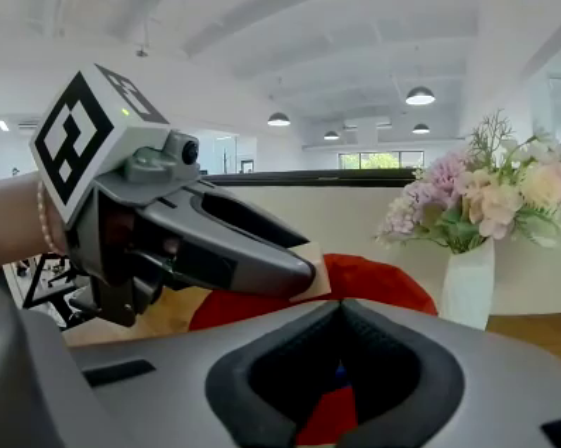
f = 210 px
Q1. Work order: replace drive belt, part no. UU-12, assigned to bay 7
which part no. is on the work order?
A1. part no. UU-12

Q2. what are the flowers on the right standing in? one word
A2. Vase

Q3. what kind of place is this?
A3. a bright indoor office-like space

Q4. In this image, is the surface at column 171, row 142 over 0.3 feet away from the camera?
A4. Yes.

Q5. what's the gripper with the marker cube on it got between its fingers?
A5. It's holding a small light tan block-like piece.

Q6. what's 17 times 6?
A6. 17 times 6 is 102.

